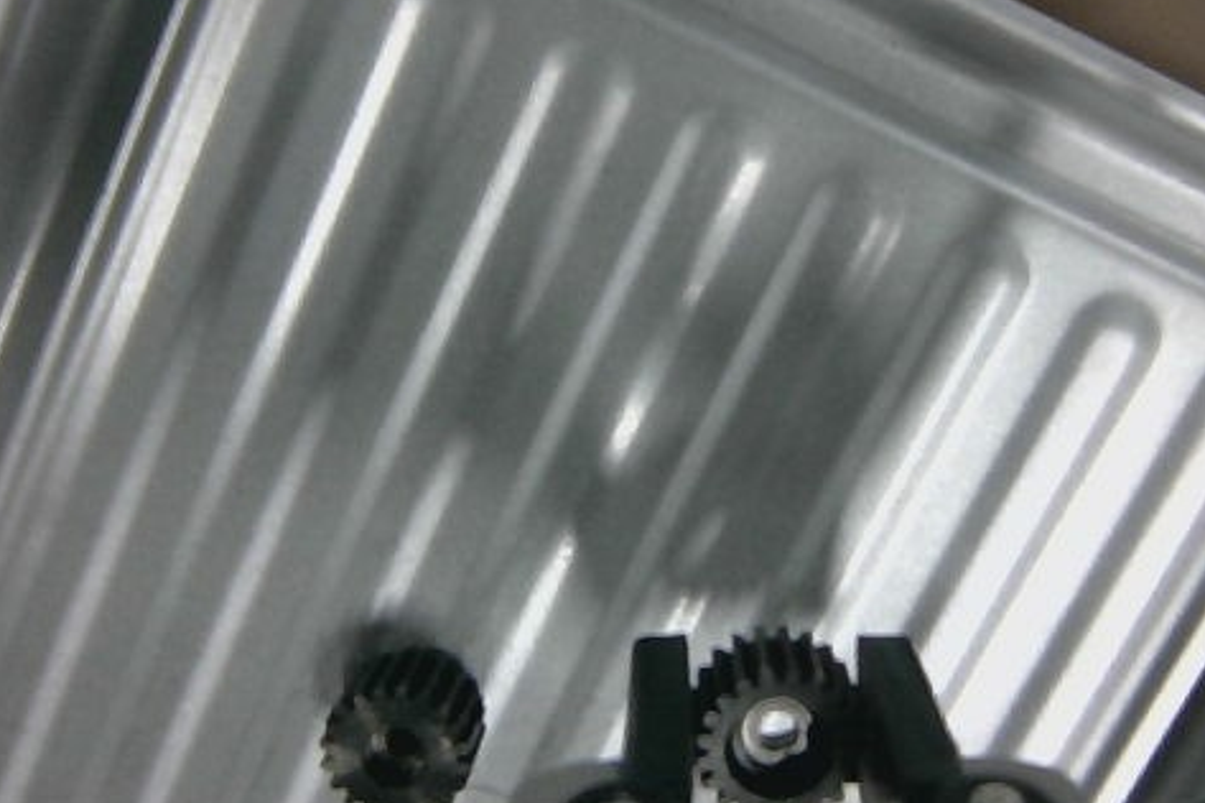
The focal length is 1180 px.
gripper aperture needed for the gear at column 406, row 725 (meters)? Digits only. 0.025
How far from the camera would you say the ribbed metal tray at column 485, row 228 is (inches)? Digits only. 8.0
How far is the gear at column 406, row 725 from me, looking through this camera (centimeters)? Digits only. 20.0
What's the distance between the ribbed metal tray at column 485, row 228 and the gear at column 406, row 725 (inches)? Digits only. 3.3
